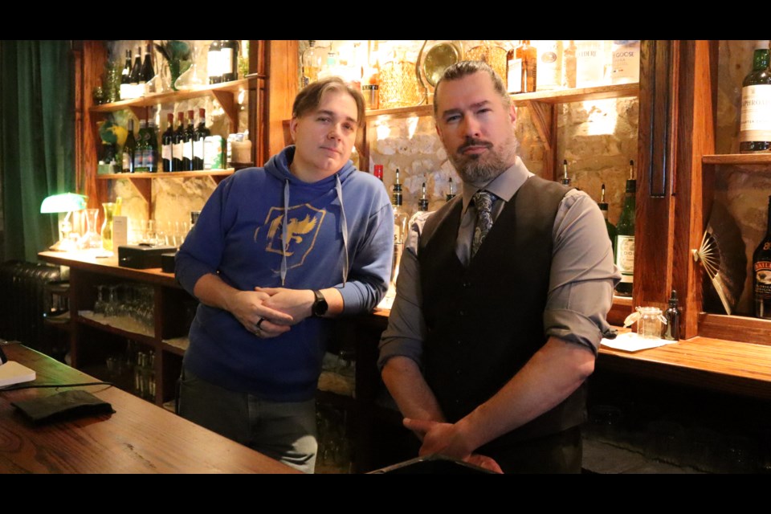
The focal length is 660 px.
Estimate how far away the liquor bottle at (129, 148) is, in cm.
465.2
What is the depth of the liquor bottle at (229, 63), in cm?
367.8
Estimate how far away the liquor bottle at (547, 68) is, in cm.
229.9
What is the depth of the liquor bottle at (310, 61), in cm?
334.2
